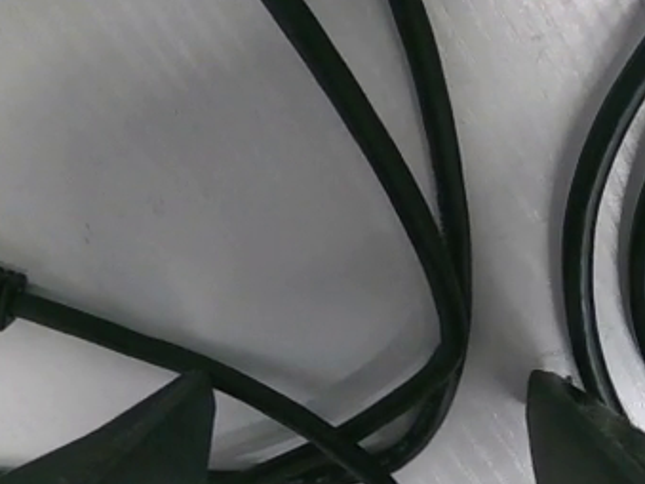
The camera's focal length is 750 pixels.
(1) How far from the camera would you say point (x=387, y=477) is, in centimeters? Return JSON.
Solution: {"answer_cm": 15.4}
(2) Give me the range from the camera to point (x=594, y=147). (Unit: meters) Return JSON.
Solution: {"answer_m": 0.125}
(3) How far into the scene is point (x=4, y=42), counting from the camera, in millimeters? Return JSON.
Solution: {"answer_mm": 133}
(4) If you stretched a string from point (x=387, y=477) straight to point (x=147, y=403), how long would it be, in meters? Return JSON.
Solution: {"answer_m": 0.056}
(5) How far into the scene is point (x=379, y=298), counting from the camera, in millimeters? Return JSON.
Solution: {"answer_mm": 143}
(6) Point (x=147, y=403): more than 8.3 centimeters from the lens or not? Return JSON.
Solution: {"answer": true}
